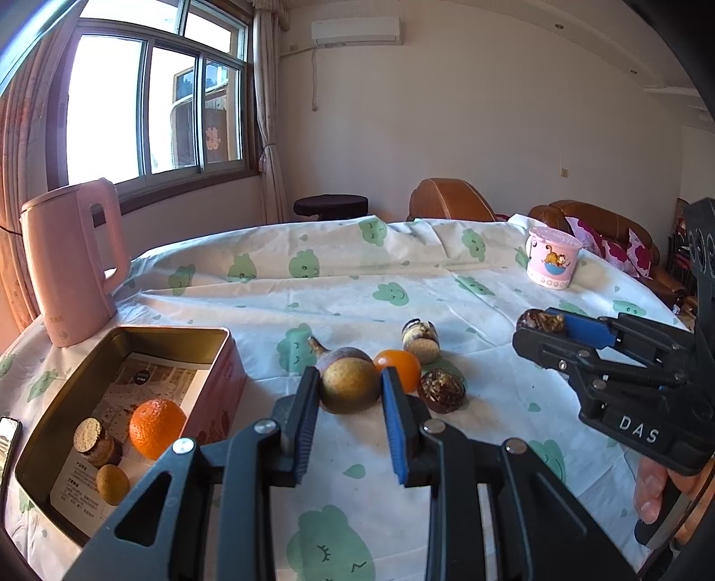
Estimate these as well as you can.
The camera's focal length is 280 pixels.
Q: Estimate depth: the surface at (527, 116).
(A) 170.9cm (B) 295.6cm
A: A
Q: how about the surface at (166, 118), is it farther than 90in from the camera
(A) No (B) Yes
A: A
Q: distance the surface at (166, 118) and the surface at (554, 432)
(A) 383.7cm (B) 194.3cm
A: B
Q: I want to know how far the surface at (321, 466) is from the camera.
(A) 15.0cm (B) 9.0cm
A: A
